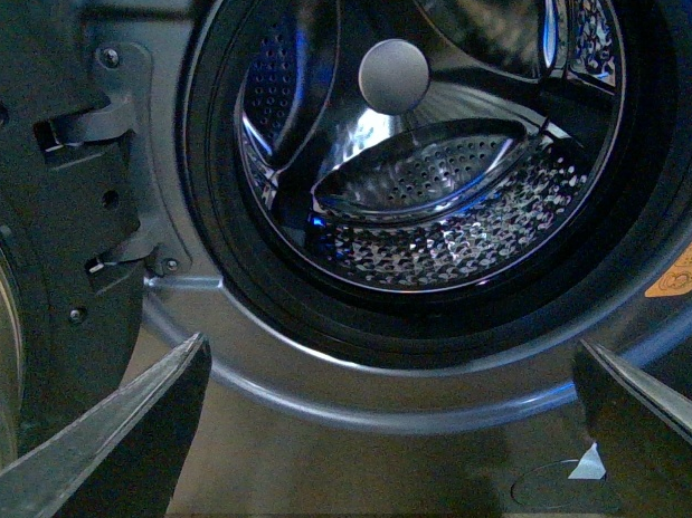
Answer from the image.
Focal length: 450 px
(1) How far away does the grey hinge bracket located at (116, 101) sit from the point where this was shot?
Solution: about 27.1 centimetres
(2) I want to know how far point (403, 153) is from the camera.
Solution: about 79.0 centimetres
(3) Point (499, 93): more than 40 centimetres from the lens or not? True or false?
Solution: true
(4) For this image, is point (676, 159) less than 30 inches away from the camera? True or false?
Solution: true
